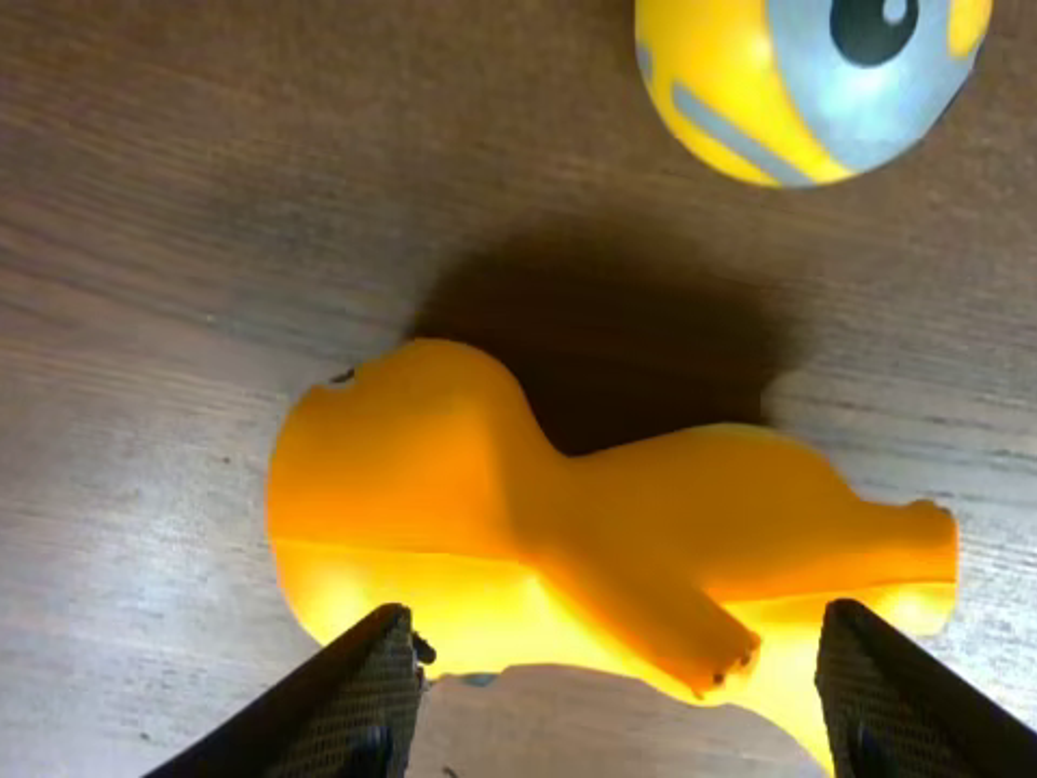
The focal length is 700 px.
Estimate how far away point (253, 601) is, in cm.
20.9
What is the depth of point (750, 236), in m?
0.166
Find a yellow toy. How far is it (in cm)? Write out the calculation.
Pixel: (802, 87)
Edges: (649, 94), (955, 94)
Apparent size = 955 - 649 = 306 px
True size ≈ 4.9 cm
Distance = focal length · true size / apparent size = 700 · 4.9 / 306 = 11.2 cm
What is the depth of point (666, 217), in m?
0.165
